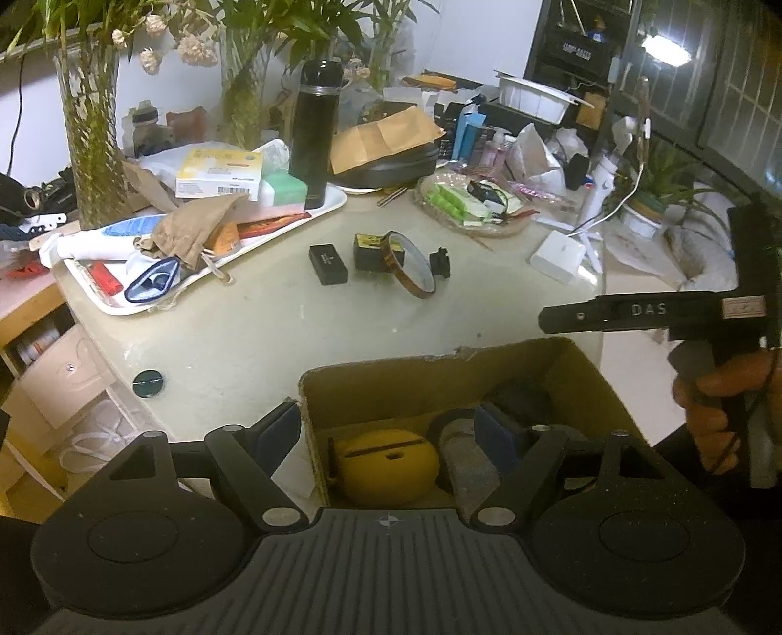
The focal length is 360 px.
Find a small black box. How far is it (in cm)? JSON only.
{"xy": [328, 257], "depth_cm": 43.5}
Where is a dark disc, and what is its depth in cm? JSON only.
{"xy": [148, 384], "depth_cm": 26.6}
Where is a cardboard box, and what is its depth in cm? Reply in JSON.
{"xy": [391, 379], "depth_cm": 25.3}
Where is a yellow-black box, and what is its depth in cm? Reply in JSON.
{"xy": [374, 252], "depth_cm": 39.5}
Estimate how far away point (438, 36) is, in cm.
120.5
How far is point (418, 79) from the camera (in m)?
0.88
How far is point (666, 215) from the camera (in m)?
1.46
